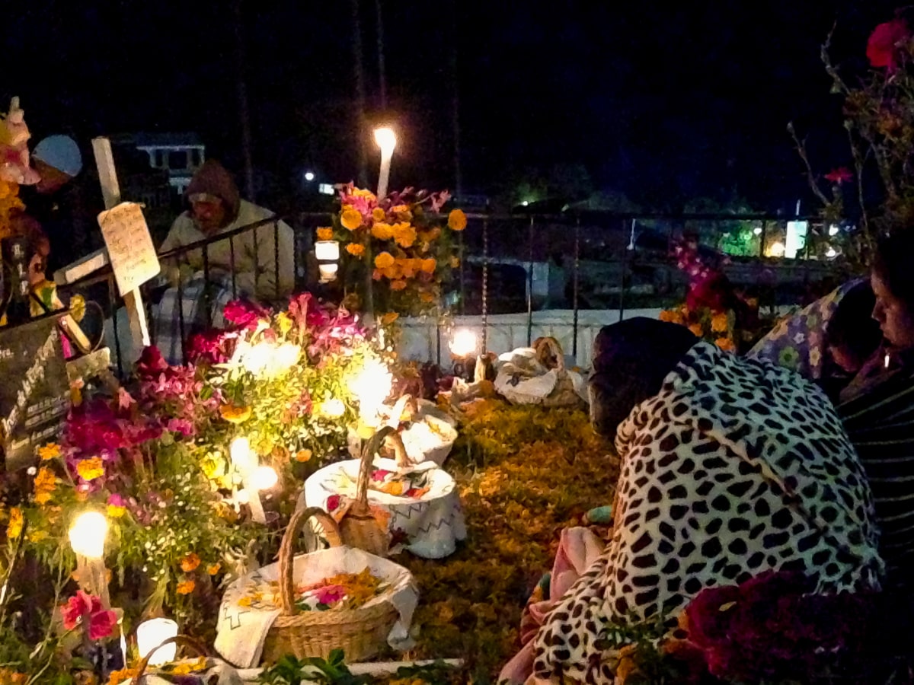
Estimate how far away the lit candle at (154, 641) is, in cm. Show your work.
Endpoints: (158, 617), (158, 666)
Actual span: about 12.6 cm
Apparent span = 666 - 617 = 49 px
Focal length: about 940 px
Depth = focal length * actual span / apparent span = 940 * 12.6 / 49 = 241.7 cm
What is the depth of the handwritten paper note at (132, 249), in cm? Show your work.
Endpoints: (116, 205), (140, 286)
Actual span: about 27.8 cm
Apparent span = sqrt((140 - 116)^2 + (286 - 205)^2) = 84 px
Depth = focal length * actual span / apparent span = 940 * 27.8 / 84 = 311.1 cm
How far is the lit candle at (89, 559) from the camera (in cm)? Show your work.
Endpoints: (102, 513), (104, 606)
Actual span: about 22.6 cm
Apparent span = sqrt((104 - 102)^2 + (606 - 513)^2) = 93 px
Depth = focal length * actual span / apparent span = 940 * 22.6 / 93 = 228.4 cm
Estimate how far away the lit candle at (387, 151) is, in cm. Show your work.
Endpoints: (380, 126), (385, 197)
Actual span: about 33.0 cm
Apparent span = sqrt((385 - 380)^2 + (197 - 126)^2) = 71 px
Depth = focal length * actual span / apparent span = 940 * 33.0 / 71 = 436.9 cm
